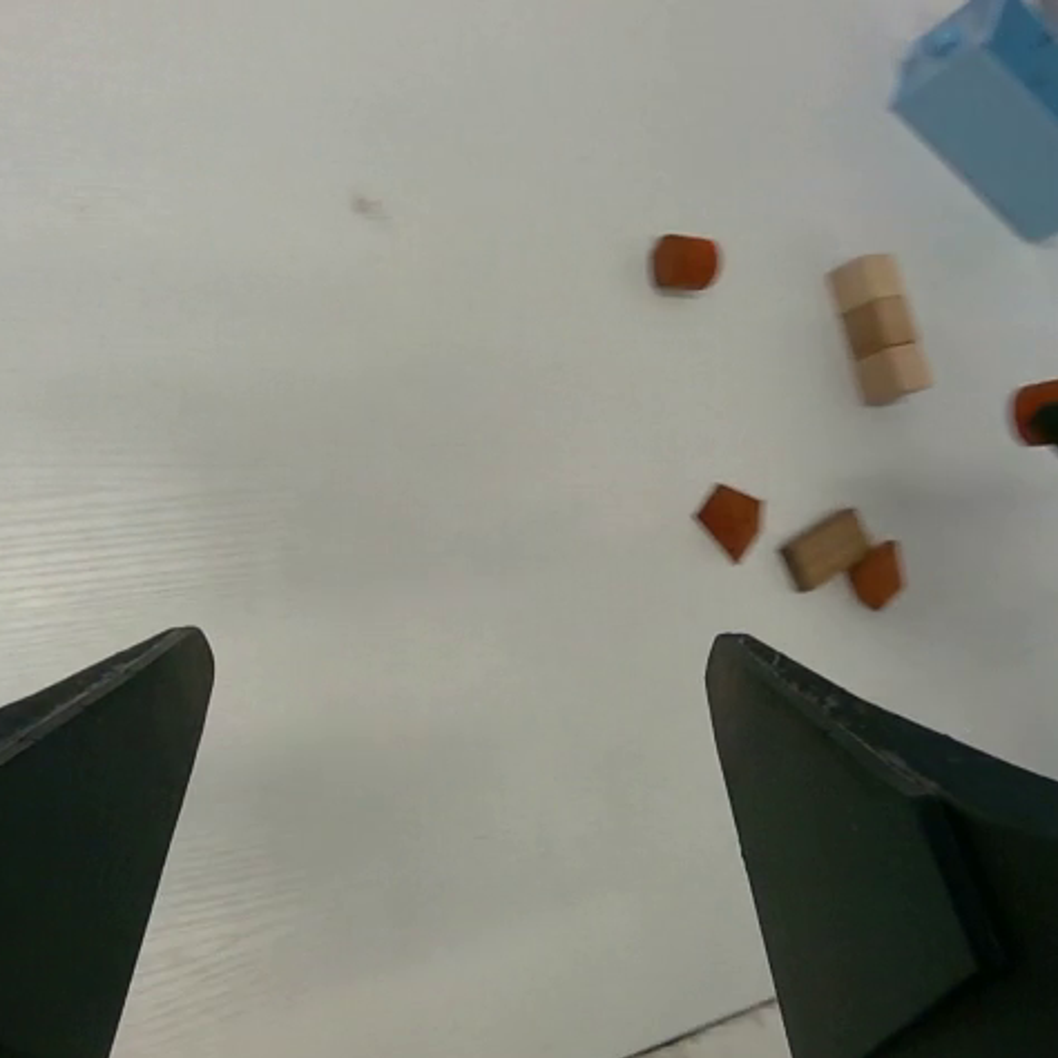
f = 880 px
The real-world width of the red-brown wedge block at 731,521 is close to 34 mm.
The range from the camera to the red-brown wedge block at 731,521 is 493 mm.
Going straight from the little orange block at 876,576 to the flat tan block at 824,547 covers 42 mm.
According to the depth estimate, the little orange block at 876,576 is 527 mm from the camera.
